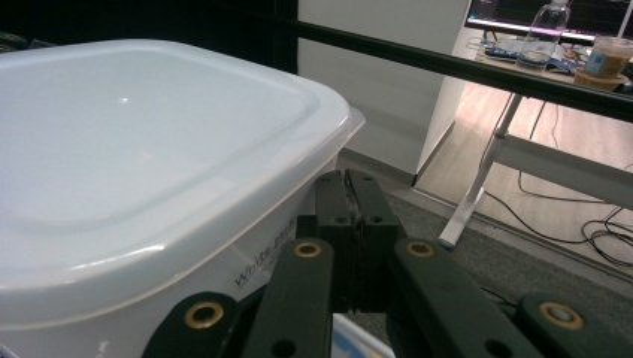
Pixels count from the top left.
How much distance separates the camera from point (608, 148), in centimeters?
Estimated at 216 cm.
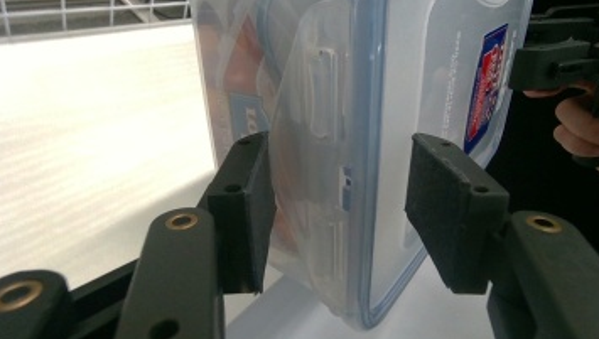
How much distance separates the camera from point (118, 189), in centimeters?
Estimated at 37 cm.
